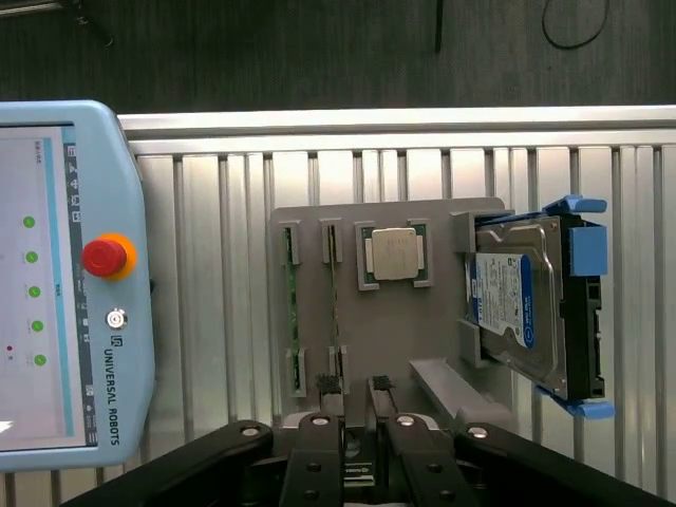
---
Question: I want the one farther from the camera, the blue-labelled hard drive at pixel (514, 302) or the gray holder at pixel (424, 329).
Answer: the gray holder

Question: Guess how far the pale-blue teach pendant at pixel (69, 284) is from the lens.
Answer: 0.330 m

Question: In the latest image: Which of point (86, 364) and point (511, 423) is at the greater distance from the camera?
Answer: point (86, 364)

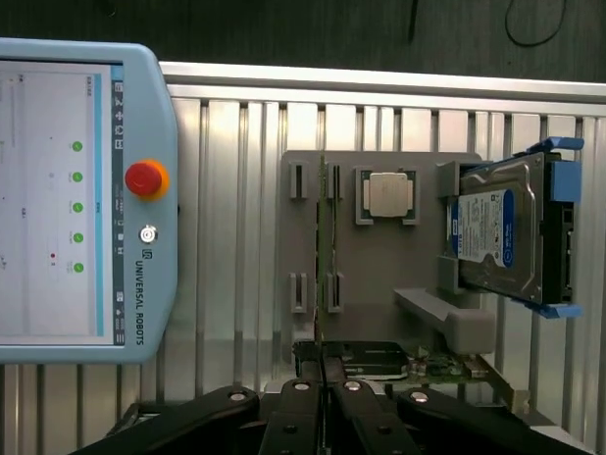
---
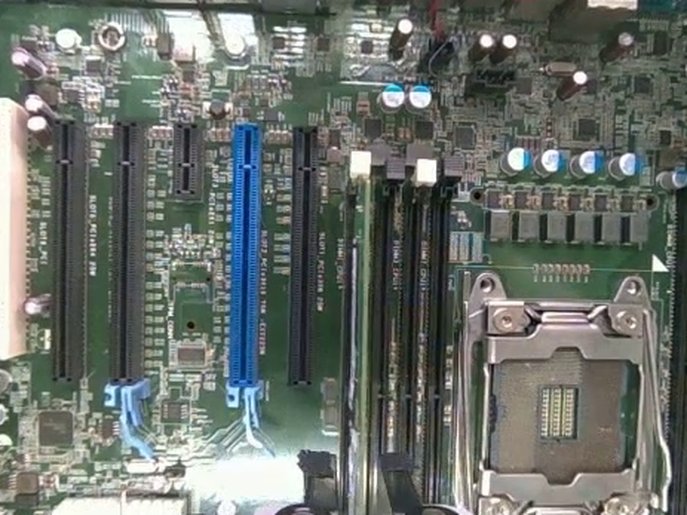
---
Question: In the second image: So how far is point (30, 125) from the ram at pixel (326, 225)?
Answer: 0.289 m

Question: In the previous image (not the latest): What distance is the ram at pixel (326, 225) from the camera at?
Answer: 0.390 m

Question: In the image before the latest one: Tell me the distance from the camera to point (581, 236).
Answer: 0.417 m

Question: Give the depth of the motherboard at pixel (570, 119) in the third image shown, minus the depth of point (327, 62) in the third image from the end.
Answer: -0.995 m

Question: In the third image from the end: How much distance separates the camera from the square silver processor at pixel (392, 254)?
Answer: 0.353 m

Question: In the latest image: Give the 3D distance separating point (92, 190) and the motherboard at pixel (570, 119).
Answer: 0.176 m

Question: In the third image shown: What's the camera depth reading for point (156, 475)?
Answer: 0.205 m

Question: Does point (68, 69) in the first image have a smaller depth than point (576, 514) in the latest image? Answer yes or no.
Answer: no

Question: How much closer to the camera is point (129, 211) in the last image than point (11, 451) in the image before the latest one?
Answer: 0.181 m

